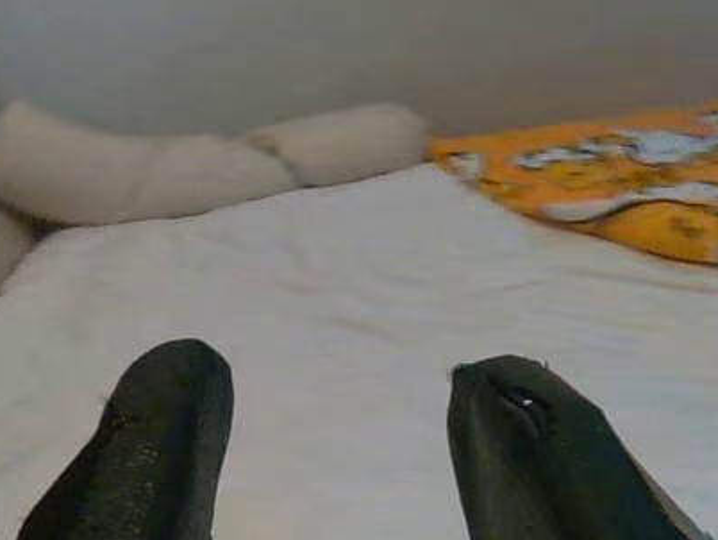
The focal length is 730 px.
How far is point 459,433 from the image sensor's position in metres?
0.101

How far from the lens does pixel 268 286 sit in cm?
86.5

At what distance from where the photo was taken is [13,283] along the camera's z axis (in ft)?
3.209

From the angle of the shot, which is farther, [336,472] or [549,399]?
[336,472]

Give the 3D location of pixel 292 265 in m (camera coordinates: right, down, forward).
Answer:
(-0.086, -0.004, 0.919)

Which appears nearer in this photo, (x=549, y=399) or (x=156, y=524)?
(x=156, y=524)

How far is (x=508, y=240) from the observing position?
923 mm

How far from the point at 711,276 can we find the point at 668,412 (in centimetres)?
26.6

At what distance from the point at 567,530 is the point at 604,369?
58.9cm

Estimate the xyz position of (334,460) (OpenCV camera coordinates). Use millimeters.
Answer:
(-19, 142, 533)

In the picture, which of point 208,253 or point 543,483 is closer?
point 543,483

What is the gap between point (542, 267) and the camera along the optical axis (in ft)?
2.761

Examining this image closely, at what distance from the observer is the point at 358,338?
723mm

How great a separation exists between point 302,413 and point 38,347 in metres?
0.356

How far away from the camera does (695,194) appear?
971 millimetres

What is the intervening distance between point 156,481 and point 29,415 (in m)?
0.646

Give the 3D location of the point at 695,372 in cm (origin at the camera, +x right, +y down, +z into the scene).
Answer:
(26.6, 8.3, 60.8)

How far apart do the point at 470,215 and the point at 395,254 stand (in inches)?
6.17

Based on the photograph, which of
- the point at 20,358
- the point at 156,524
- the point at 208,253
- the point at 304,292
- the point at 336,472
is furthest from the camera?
the point at 208,253

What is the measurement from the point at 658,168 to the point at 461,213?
293 mm

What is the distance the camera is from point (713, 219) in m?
0.821

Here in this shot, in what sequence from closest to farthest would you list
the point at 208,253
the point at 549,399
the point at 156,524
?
the point at 156,524
the point at 549,399
the point at 208,253

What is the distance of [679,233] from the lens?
832 millimetres
